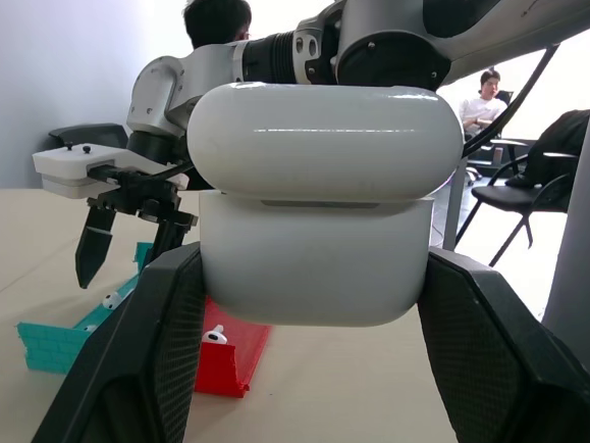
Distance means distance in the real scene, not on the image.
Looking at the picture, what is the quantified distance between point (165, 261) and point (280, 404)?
20.0cm

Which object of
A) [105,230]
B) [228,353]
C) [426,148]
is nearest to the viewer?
[426,148]

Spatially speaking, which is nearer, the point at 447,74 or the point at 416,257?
the point at 416,257

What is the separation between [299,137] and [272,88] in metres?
0.012

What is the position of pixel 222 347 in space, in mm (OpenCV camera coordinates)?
(-42, 73, 229)

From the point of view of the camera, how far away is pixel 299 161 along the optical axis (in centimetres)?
7.5

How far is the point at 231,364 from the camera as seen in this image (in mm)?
235

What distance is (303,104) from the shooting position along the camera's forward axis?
0.251 feet

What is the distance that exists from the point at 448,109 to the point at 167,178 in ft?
0.798

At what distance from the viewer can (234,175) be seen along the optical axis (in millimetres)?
77

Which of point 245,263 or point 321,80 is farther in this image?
point 321,80

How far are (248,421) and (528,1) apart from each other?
293 mm

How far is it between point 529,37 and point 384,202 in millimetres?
228

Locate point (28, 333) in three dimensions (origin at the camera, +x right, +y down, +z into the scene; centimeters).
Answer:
(-18.1, 7.6, 26.3)

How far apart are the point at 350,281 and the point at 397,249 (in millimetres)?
12

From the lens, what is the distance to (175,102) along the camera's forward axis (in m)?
0.312

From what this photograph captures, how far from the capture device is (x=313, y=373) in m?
0.282

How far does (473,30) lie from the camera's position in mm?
250

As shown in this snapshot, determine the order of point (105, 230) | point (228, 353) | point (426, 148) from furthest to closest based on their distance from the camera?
point (105, 230), point (228, 353), point (426, 148)

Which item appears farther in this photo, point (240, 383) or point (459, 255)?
point (240, 383)

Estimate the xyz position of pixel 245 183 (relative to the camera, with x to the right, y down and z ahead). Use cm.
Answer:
(-1.0, -0.7, 7.8)

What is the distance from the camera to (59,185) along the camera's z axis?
261 mm

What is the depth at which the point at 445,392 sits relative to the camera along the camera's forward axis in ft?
0.261
